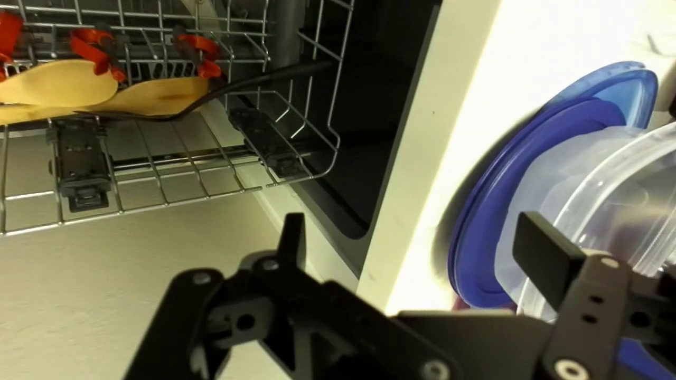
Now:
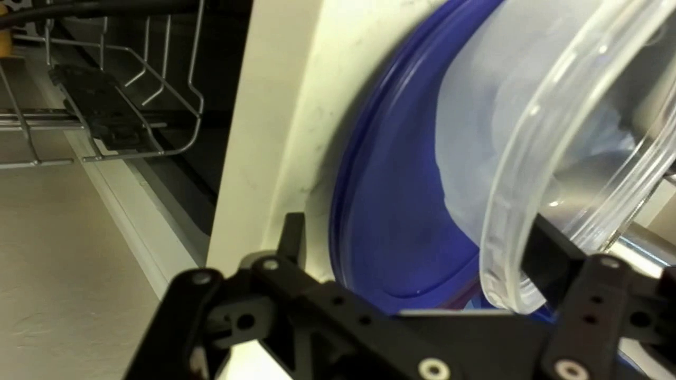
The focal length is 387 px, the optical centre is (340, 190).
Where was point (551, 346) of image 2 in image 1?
on the gripper
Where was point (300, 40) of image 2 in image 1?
[435, 156]
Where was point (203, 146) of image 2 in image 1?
[339, 171]
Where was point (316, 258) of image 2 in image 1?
[435, 265]
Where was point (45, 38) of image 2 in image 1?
[227, 94]
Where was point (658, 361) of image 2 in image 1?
on the gripper
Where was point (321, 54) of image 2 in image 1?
[446, 162]
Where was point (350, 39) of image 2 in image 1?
[462, 152]
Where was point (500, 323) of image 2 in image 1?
on the gripper
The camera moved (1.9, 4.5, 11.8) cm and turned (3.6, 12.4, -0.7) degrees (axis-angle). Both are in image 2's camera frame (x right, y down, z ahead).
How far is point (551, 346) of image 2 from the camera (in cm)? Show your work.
In image 1: it moves with the camera, so can't triangulate
Depth ~ 7.5 cm
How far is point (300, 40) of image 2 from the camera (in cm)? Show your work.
In image 1: (435, 156)
Lens distortion: small
Without the rotation = (435, 156) rotated by (-3.6, -12.4, 0.7) degrees = (349, 182)
Shift in y = 182 - 40 = 142 px
Pixels from centre = 182 - 190 = -8 px
Depth = (focal length * move down - pixels from centre * move ahead) / shift = (387 * 4.5 - (-8) * 11.8) / 142 = (1741.5 - (-94.4)) / 142 = 1835.9 / 142 = 12.9 cm
